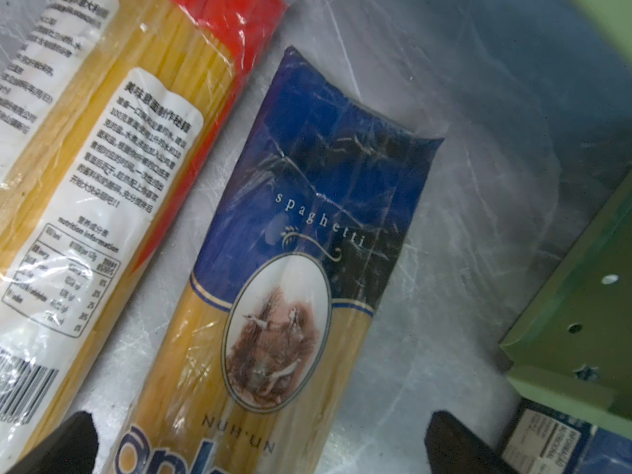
Question: which one is more distant the spot at (29, 349) or the spot at (452, 147)
Answer: Seen from the camera, of the spot at (29, 349) and the spot at (452, 147) the further one is the spot at (452, 147).

Question: Tell me if the spot at (90, 114) is farther away than the spot at (578, 261). Return a boolean.
Answer: False

Question: What's the depth to the spot at (227, 326)?
Answer: The spot at (227, 326) is at a depth of 0.114 m.

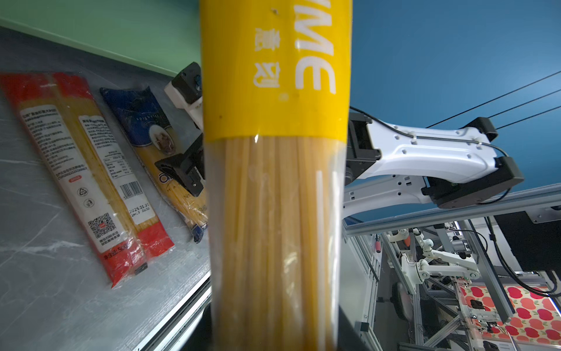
Question: which one is more distant the spot at (310, 12) or the spot at (185, 319)
Answer: Seen from the camera, of the spot at (310, 12) and the spot at (185, 319) the further one is the spot at (185, 319).

Question: Tell me if the spot at (151, 51) is farther away than the spot at (120, 132). Return a boolean.
Answer: False

Question: What's the depth to the spot at (492, 294)?
Answer: The spot at (492, 294) is at a depth of 0.647 m.

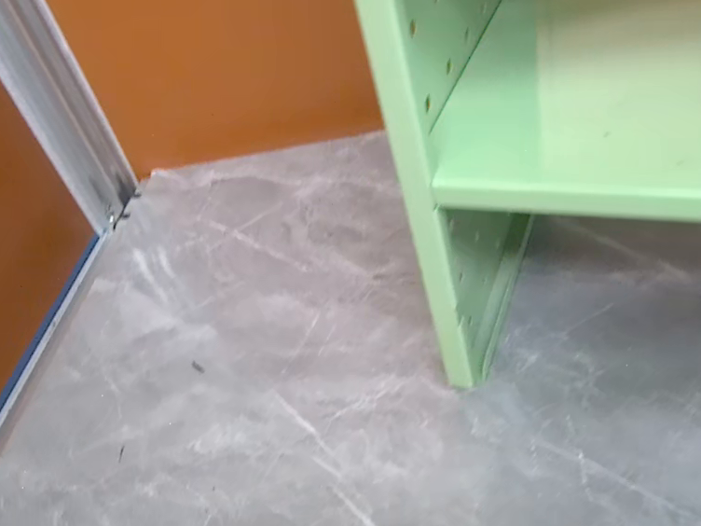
Question: which one is more distant the spot at (225, 0) or the spot at (258, 360)
Answer: Seen from the camera, of the spot at (225, 0) and the spot at (258, 360) the further one is the spot at (225, 0).

Question: Tell me if the spot at (530, 306) is farther away than the spot at (663, 215). Return a boolean.
Answer: True

Question: What's the depth to the spot at (684, 287)?
Answer: The spot at (684, 287) is at a depth of 0.324 m.

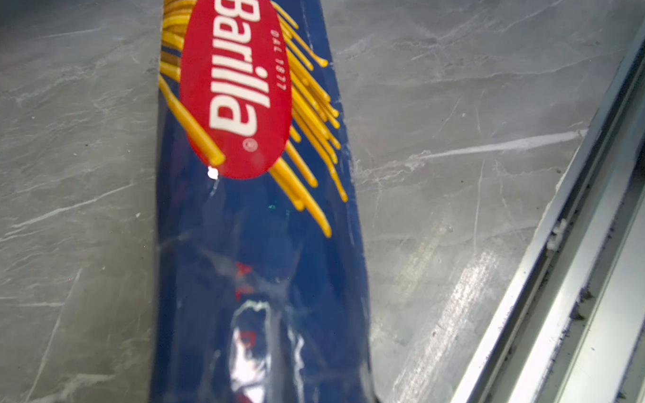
Question: which one is more distant the spot at (303, 203) or the spot at (637, 49)
Answer: Seen from the camera, of the spot at (303, 203) and the spot at (637, 49) the further one is the spot at (637, 49).

Question: Tell me if the spot at (463, 204) is farther away than the spot at (337, 181). Return a boolean.
Answer: True

Question: What's the depth to the spot at (523, 360)?
Answer: The spot at (523, 360) is at a depth of 0.203 m.

